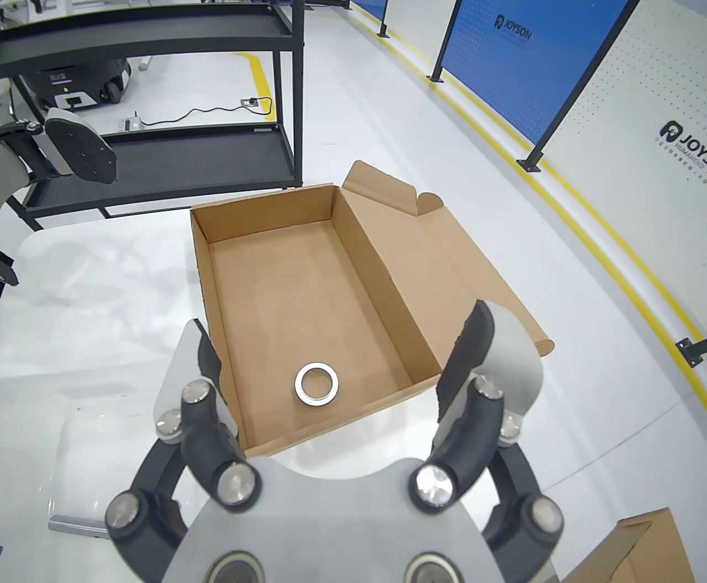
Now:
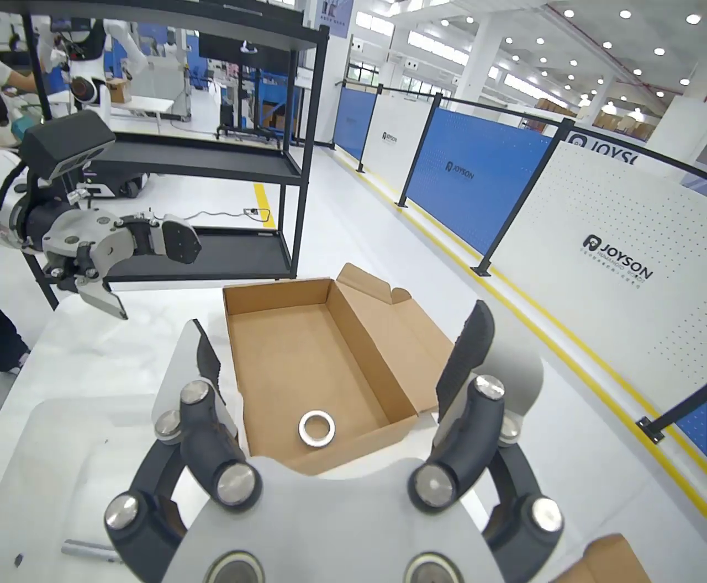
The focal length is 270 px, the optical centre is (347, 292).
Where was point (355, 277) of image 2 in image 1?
[369, 181]
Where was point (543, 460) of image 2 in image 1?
[568, 374]
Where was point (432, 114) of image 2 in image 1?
out of view
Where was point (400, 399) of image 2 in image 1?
[419, 346]
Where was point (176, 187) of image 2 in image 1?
[161, 82]
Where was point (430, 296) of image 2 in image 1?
[463, 199]
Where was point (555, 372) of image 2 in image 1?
[600, 288]
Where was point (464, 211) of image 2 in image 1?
[516, 86]
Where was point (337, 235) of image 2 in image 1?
[353, 127]
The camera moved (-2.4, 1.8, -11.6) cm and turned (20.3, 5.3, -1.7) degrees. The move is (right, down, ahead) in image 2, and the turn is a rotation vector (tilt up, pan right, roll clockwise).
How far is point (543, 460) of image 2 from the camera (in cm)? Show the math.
Match in image 1: (568, 374)
Lens distortion: too large to triangulate
Depth by eye: about 95.9 cm
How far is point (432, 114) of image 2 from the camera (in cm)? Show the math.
Match in image 1: out of view, so can't triangulate
Depth by eye: about 229.3 cm
